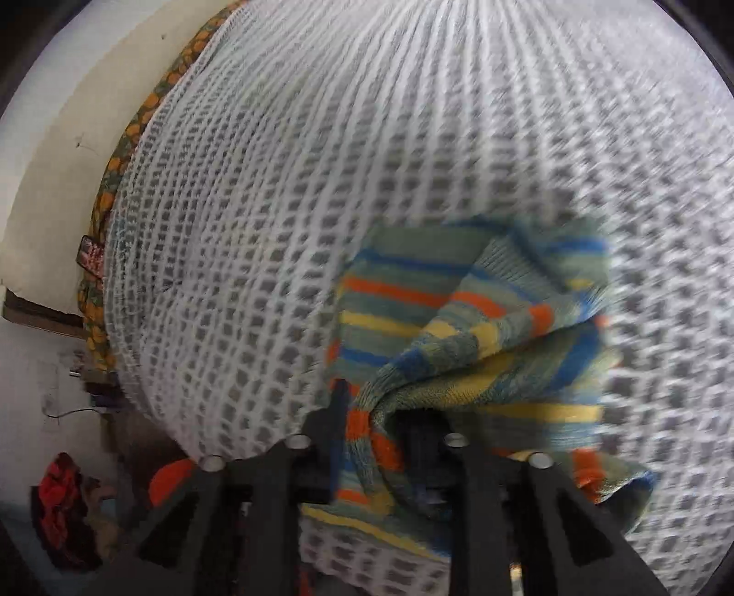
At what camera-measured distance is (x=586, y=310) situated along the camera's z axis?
99 mm

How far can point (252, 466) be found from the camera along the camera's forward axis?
69 mm
